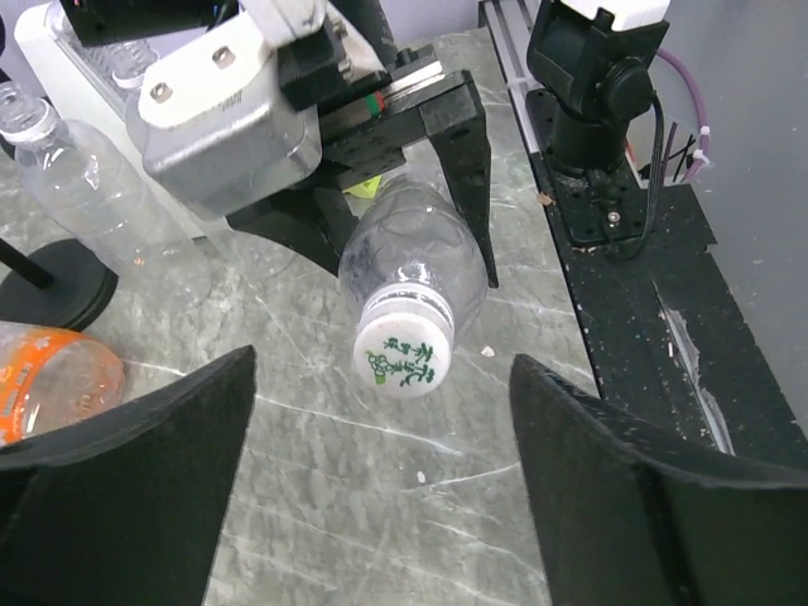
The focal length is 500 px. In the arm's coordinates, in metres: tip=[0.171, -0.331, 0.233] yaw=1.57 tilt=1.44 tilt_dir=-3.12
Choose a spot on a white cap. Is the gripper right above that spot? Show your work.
White cap: pixel (404, 352)
Spot straight below the gripper: (382, 364)
Error right in the picture ≈ 0.008 m
Error up in the picture ≈ 0.000 m
Picture right, in the arm's axes = (cos(yaw), sin(yaw)) = (cos(1.57), sin(1.57)) = (0.001, 1.000)
Picture up, in the arm's axes = (-sin(yaw), cos(yaw)) = (-1.000, 0.001)
Move = error right * picture right + error up * picture up = 0.008 * (0.001, 1.000) + 0.000 * (-1.000, 0.001) = (0.000, 0.008) m
Target = tip + move = (0.171, -0.331) + (0.000, 0.008) = (0.171, -0.323) m
Distance to move = sqrt(0.000^2 + 0.008^2) = 0.008 m
Lined up (within 0.02 m)? 0.008 < 0.02, so yes
